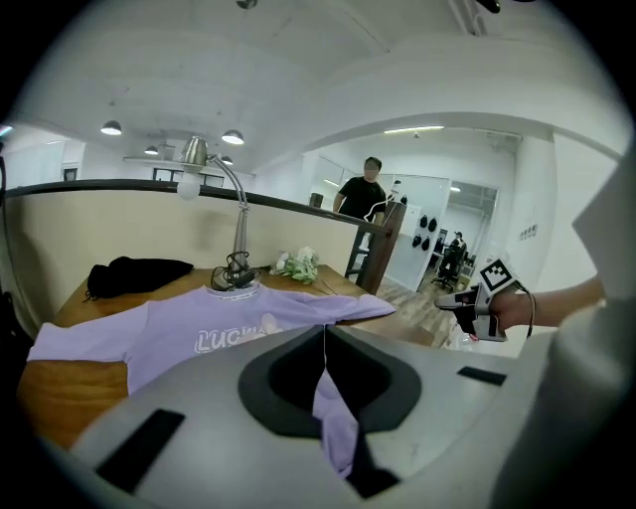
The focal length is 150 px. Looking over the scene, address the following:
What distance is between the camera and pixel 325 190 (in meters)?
3.665

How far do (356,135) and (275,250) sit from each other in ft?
6.719

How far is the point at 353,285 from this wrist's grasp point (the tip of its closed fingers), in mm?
562

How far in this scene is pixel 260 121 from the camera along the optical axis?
2.726 m

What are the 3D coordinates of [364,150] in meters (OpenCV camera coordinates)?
(1.136, -2.730, 3.506)

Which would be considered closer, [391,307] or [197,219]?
[197,219]

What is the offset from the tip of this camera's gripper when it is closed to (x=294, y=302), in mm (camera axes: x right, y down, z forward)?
(-85, 90, 297)

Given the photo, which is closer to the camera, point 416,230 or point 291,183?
point 416,230

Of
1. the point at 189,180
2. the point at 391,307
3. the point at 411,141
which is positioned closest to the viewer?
the point at 189,180

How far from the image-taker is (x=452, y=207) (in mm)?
3492

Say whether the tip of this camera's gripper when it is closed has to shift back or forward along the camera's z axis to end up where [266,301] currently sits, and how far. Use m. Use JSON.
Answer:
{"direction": "forward", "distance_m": 0.272}

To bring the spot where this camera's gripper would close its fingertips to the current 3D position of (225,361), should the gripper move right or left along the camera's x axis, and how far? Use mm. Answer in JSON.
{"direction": "left", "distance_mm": 53}

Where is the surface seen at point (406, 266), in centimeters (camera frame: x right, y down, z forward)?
(182.8, 32.2, 296.7)

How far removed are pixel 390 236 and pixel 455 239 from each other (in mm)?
3737

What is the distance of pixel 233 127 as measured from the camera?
9.500 feet

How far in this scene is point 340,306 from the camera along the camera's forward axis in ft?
1.462

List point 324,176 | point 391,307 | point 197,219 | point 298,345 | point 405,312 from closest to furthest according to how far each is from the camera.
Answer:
1. point 298,345
2. point 197,219
3. point 391,307
4. point 405,312
5. point 324,176

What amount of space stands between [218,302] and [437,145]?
3.912m

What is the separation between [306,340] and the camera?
84mm

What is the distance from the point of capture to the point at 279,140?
9.883 ft

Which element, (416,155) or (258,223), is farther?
(416,155)

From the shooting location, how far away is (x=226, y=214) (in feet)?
1.482

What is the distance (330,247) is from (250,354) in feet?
2.445

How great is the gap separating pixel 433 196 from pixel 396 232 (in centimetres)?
218.0

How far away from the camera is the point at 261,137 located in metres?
3.181

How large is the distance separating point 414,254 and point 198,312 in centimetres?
338.2

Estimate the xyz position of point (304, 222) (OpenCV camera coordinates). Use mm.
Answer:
(-76, -132, 652)
